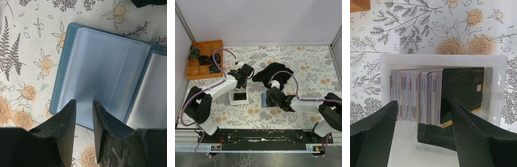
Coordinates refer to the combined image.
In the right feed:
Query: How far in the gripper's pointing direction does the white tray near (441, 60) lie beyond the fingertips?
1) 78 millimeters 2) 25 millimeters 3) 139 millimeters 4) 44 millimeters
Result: 2
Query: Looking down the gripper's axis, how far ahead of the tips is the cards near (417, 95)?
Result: 5 millimeters
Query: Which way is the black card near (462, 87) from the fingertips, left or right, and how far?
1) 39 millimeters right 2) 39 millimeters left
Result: 1
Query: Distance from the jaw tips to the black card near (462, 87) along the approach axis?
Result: 15 millimeters
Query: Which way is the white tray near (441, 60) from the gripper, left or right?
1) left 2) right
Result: 2
